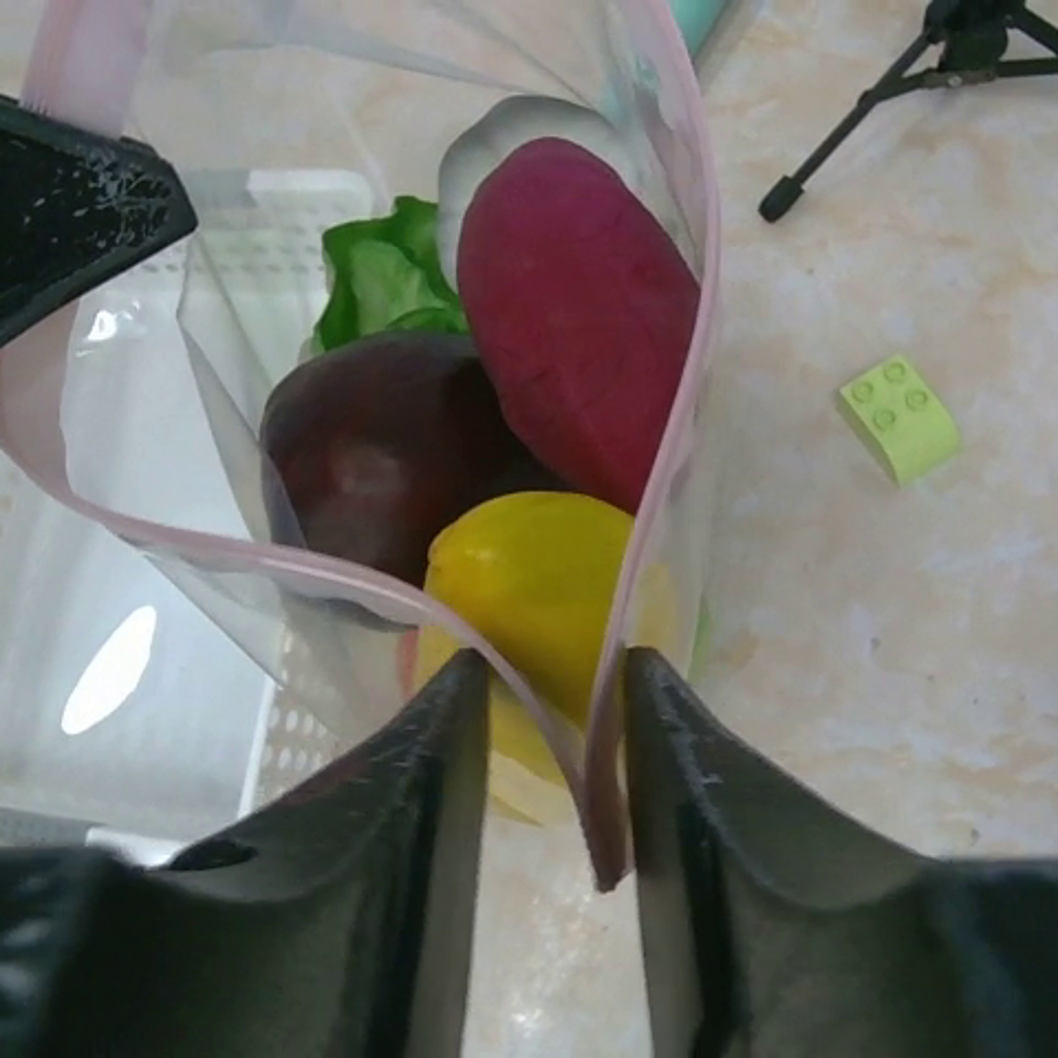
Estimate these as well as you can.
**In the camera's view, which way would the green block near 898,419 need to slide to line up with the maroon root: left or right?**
left

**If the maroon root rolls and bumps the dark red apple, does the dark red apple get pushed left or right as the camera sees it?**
left

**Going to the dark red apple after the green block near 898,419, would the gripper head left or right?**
left

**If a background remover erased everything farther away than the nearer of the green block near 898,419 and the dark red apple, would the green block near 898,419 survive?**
no

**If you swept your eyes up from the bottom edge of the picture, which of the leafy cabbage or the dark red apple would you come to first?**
the dark red apple

